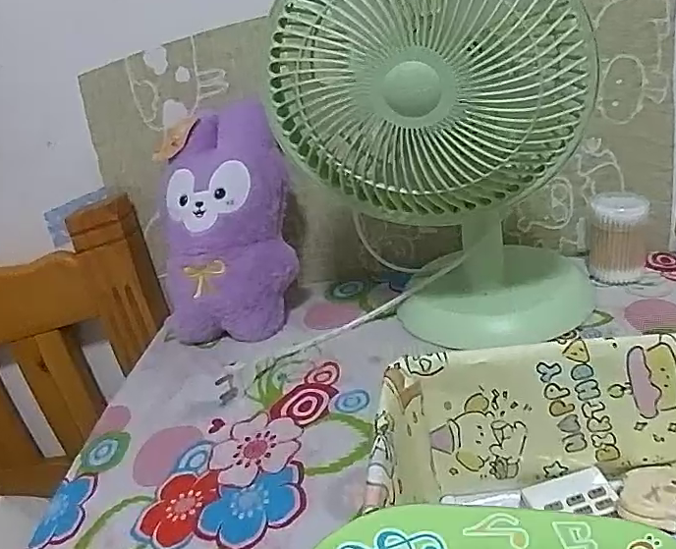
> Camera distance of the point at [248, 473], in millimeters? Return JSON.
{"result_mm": 390}
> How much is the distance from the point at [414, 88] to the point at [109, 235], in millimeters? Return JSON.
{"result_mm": 395}
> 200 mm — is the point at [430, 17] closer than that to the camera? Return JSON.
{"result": false}
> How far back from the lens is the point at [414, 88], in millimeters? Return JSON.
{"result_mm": 352}
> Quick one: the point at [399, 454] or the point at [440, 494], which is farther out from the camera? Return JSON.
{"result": "point at [440, 494]"}
